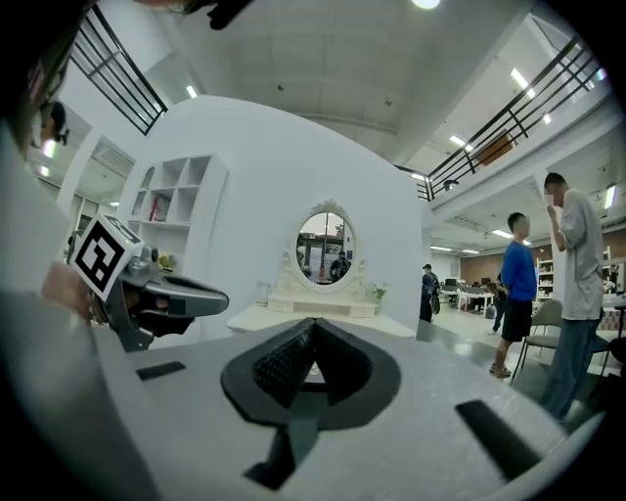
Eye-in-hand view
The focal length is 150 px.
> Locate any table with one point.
314,311
